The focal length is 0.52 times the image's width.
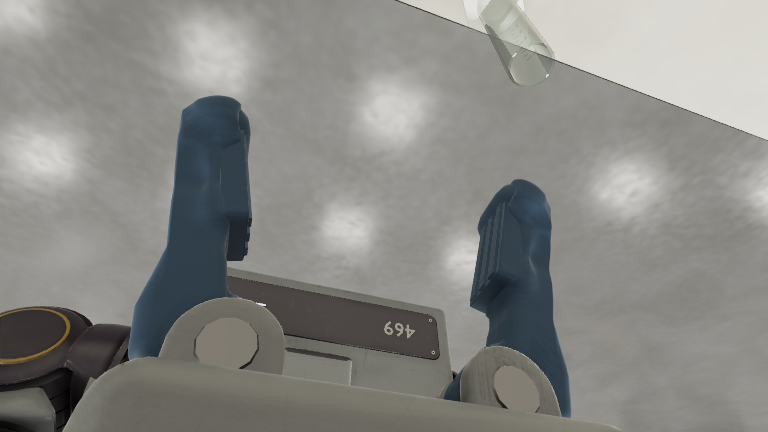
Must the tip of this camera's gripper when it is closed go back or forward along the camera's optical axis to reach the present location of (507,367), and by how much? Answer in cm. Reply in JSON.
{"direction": "back", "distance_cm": 4.7}

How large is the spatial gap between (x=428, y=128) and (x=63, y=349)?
1422mm

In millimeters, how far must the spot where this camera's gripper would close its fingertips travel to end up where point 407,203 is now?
1747

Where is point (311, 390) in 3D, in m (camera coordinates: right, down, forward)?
(-0.008, 0.020, 0.047)

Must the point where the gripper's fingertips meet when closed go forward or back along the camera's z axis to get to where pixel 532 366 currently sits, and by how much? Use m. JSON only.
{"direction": "back", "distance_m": 0.045}

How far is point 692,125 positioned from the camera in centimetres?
157.6

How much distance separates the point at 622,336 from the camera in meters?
2.634

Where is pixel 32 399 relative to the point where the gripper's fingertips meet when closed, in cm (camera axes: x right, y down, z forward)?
(-24.3, 14.2, 16.1)

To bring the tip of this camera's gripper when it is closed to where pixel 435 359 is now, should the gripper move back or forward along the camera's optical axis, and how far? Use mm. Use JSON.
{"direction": "forward", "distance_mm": 296}

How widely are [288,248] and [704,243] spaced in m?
2.093

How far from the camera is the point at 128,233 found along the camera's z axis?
2.018m

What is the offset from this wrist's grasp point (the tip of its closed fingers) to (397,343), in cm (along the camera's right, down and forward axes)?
(1.6, 14.5, 29.4)

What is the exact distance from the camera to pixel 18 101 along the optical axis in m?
1.533

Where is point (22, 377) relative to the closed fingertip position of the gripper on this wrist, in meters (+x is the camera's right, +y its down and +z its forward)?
(-0.256, 0.129, 0.168)

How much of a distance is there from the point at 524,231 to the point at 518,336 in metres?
0.033

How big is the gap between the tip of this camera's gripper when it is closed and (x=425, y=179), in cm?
166.4

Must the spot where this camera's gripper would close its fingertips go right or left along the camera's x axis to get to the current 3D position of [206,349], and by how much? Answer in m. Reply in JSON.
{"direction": "left", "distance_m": 0.024}

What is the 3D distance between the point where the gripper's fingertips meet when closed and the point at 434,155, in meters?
1.593

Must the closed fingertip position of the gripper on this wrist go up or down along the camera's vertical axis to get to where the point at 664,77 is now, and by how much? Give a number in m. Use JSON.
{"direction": "up", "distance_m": 0.162}

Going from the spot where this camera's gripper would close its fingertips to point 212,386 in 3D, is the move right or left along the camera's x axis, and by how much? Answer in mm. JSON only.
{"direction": "left", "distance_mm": 16}
